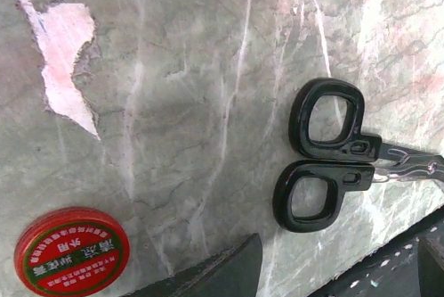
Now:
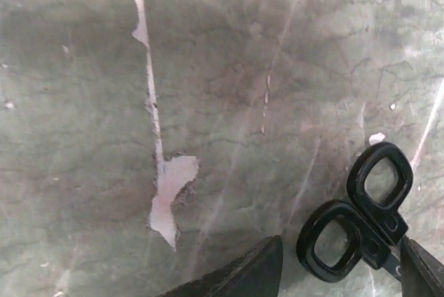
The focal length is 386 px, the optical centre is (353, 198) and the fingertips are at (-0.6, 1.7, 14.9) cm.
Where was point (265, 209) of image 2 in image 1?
[202, 72]
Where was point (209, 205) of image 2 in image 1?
[126, 74]
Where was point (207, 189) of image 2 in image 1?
[116, 51]
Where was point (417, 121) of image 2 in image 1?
out of view
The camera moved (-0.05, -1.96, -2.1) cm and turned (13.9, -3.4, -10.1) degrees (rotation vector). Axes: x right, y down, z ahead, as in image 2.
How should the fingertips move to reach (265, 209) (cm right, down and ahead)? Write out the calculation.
In image 1: (202, 72)
Lens distortion: small
Corrected for the turn = (202, 72) rotated by (-13.9, 3.4, 10.1) degrees = (250, 150)
Disparity in y = 150 − 209 = -59 px
Pixels from centre = 150 − 198 = -48 px
Depth = (focal length × move down − pixels from centre × move ahead) ÷ disparity = (386 × (-1.96) − (-48) × (-2.1)) ÷ (-59) = (-756.56 − 100.8) ÷ (-59) = -857.36 ÷ (-59) = 14.5 cm
Right of the camera = (x − centre x) × depth ÷ focal length = (265 − 353) × 14.5 ÷ 386 = -3.3 cm
Down from the camera = (y − centre y) × depth ÷ focal length = (209 − 198) × 14.5 ÷ 386 = 0.4 cm
Offset = (right, down, depth) − fingertips = (-3.3, 0.4, 14.5) − (-0.6, 1.7, 14.9) = (-2.7, -1.3, -0.4) cm
Between the fingers? maybe
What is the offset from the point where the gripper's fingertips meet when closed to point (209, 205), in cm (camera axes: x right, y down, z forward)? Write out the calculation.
In image 1: (126, 74)
Lens distortion: small
Corrected for the turn = (126, 74) rotated by (-13.9, 3.4, 10.1) degrees = (182, 141)
Disparity in y = 141 − 205 = -64 px
Pixels from centre = 141 − 198 = -57 px
Depth = (focal length × move down − pixels from centre × move ahead) ÷ disparity = (386 × (-1.96) − (-57) × (-2.1)) ÷ (-64) = (-756.56 − 119.7) ÷ (-64) = -876.26 ÷ (-64) = 13.7 cm
Right of the camera = (x − centre x) × depth ÷ focal length = (209 − 353) × 13.7 ÷ 386 = -5.1 cm
Down from the camera = (y − centre y) × depth ÷ focal length = (205 − 198) × 13.7 ÷ 386 = 0.2 cm
Offset = (right, down, depth) − fingertips = (-5.1, 0.2, 13.7) − (-0.6, 1.7, 14.9) = (-4.5, -1.5, -1.2) cm
Between the fingers? no
